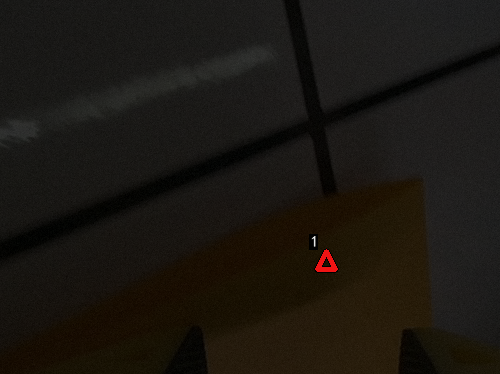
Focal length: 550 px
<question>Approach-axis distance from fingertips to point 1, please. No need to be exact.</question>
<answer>Around 0.02 m</answer>
